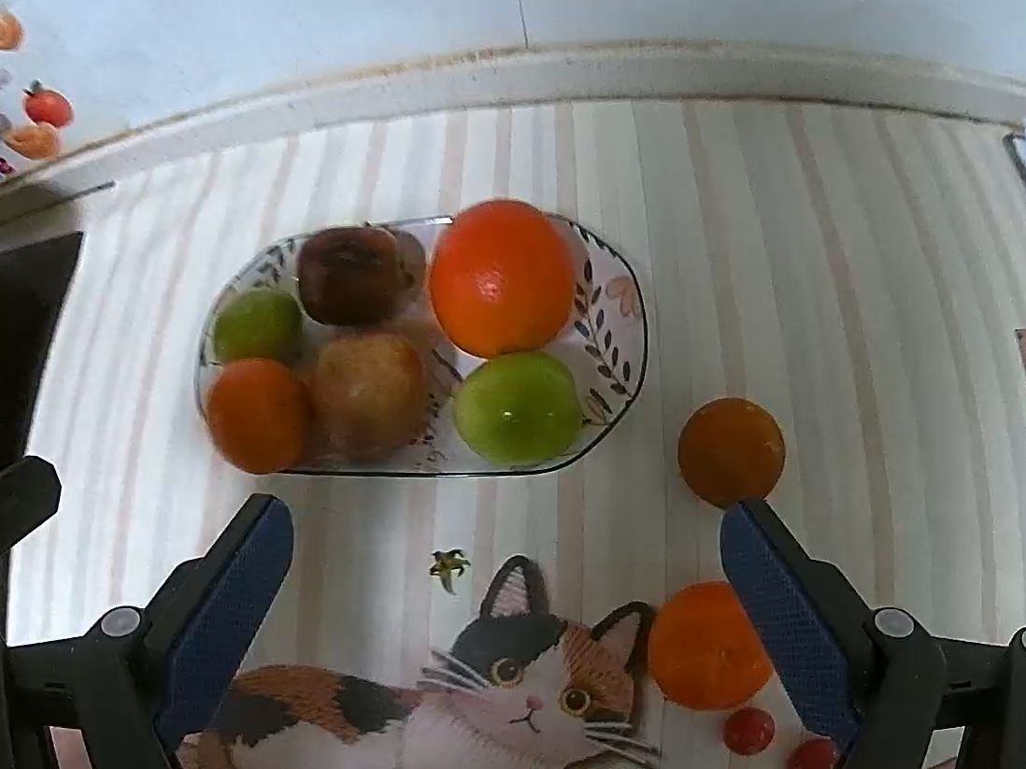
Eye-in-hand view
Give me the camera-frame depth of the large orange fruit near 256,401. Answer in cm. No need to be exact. 27 centimeters
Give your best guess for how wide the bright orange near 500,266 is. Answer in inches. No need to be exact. 3 inches
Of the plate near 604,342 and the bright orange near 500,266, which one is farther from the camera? the plate
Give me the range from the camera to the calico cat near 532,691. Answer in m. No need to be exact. 0.26 meters
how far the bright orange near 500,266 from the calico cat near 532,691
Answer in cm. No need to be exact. 22 centimeters
